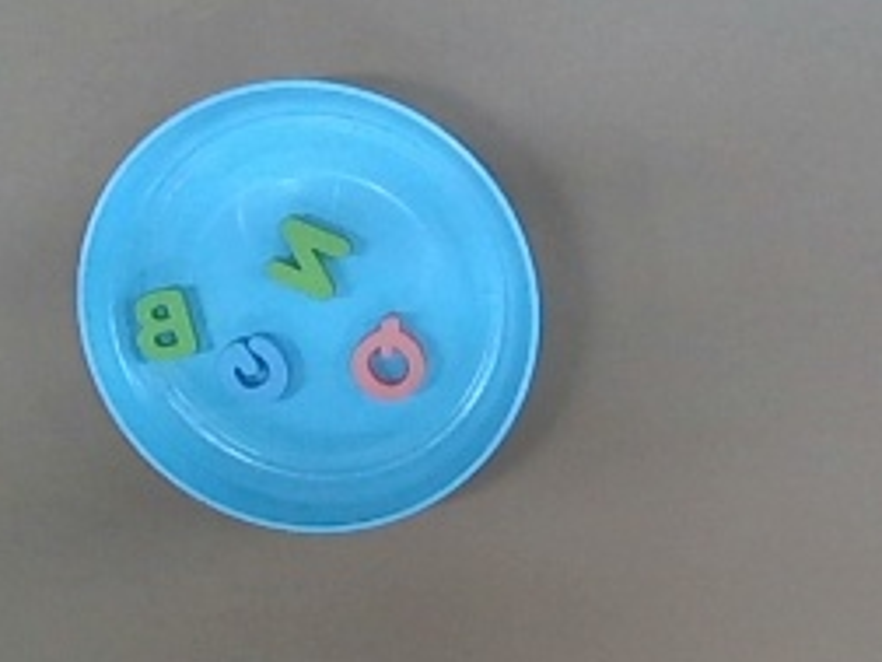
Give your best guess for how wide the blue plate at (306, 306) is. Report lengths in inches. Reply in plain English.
Best guess: 7.8 in.
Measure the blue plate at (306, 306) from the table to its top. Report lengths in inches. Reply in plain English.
Its top is 0.8 in up.
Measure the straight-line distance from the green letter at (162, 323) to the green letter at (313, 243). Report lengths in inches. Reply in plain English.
My estimate is 3.0 in.
